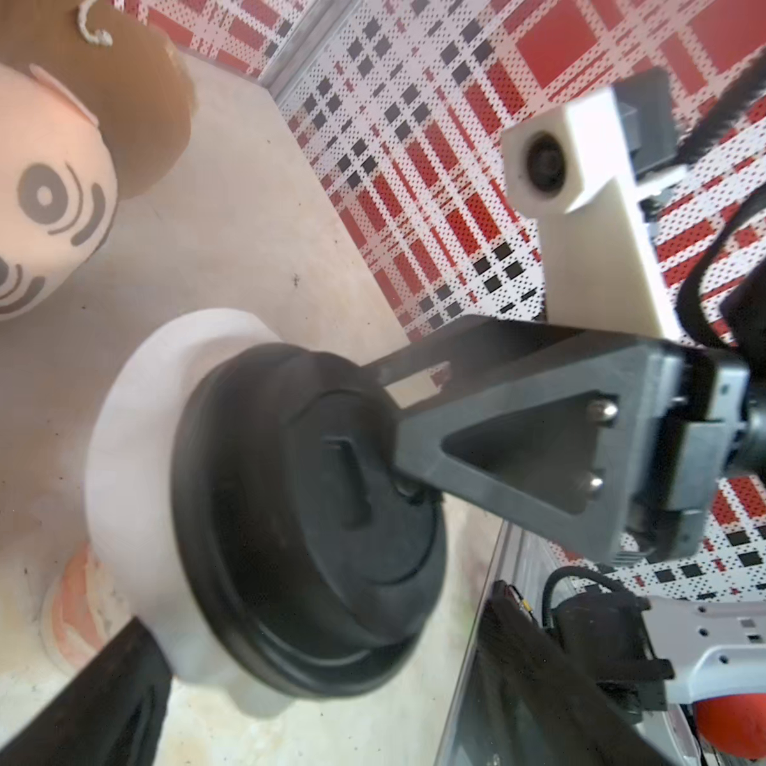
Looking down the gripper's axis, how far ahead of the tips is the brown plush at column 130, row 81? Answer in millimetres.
258

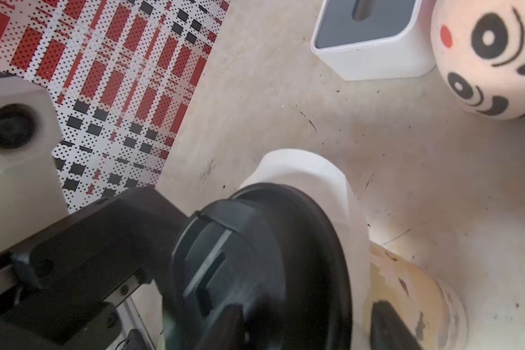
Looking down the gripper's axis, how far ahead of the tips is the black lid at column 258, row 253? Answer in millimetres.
14

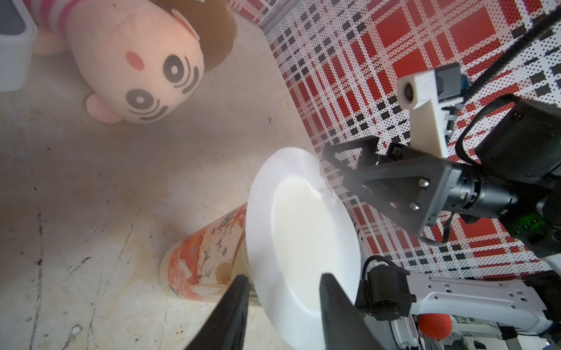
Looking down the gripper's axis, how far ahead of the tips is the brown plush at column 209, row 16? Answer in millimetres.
268

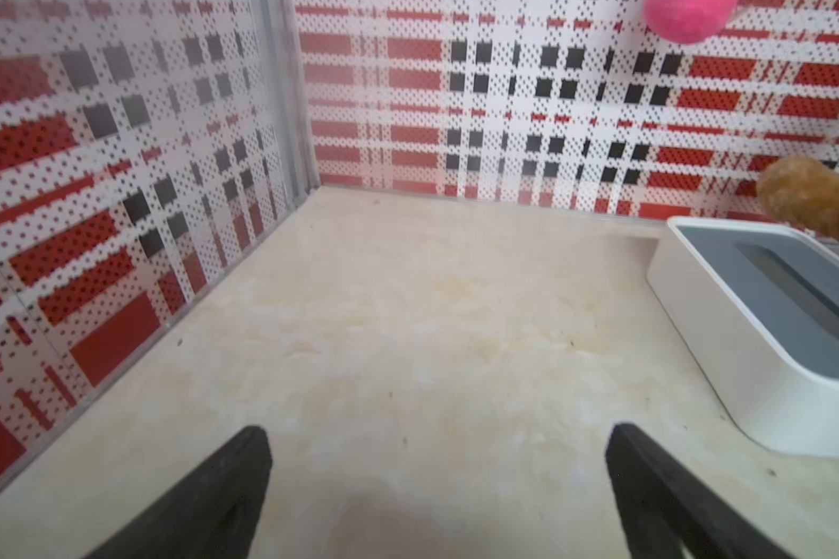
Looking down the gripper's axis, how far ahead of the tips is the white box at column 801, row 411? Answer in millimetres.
76

